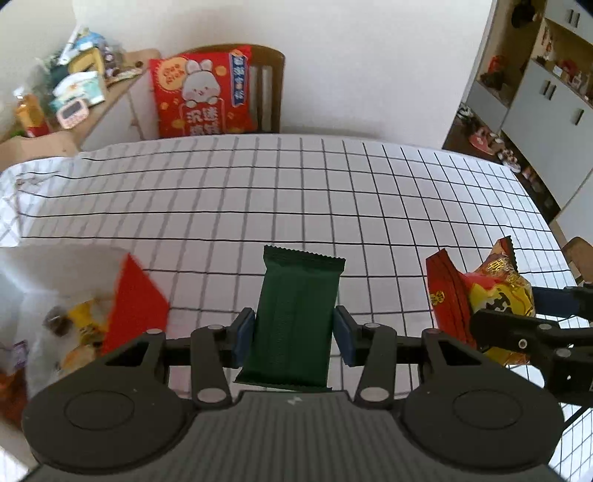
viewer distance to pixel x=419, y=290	31.0 cm
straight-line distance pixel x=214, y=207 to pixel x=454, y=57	112.0 cm
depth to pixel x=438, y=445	4.0 cm
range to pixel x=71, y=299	26.9 cm
